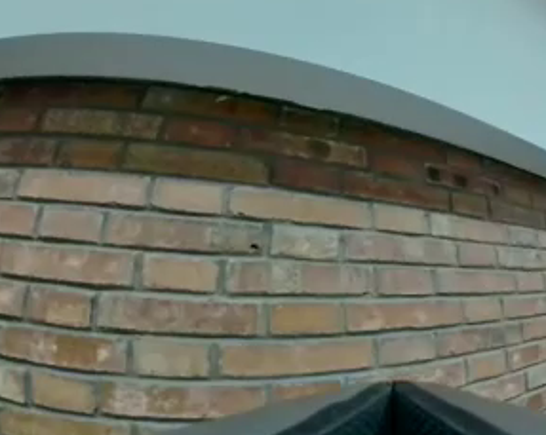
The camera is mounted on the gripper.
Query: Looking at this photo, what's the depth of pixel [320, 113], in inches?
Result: 20.7 in.
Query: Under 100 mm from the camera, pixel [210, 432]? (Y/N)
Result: Y.
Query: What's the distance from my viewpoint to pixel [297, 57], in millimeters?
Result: 385 mm.
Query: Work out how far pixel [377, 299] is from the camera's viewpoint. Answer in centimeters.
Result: 42.6 cm.
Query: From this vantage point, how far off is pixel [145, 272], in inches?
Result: 16.3 in.
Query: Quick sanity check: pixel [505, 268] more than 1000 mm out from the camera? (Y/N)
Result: N.
